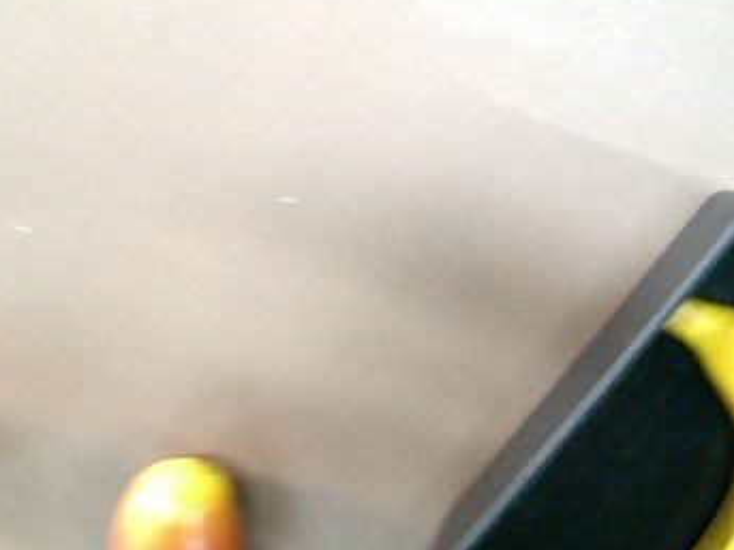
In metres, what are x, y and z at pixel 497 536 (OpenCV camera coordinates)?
(0.068, 0.135, 0.422)

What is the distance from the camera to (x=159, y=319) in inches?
17.14

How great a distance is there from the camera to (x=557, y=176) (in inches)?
14.95

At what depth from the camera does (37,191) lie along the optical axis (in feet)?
1.421

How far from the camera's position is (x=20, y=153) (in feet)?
1.412

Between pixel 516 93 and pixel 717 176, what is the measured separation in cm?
9.7

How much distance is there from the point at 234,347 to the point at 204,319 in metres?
0.021

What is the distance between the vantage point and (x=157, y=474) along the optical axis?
421 millimetres

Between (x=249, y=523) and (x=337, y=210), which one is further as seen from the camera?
(x=249, y=523)

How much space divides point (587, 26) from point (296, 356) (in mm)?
209

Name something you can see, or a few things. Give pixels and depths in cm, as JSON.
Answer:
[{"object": "box wall", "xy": [563, 489], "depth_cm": 41.0}]

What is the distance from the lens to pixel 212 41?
399 mm

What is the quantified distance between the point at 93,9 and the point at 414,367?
0.764ft

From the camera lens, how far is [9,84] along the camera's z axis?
16.68 inches

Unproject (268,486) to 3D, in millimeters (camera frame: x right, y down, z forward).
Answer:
(-53, 114, 444)

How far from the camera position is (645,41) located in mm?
360

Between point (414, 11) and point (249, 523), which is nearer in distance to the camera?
point (414, 11)

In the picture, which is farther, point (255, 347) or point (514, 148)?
point (255, 347)
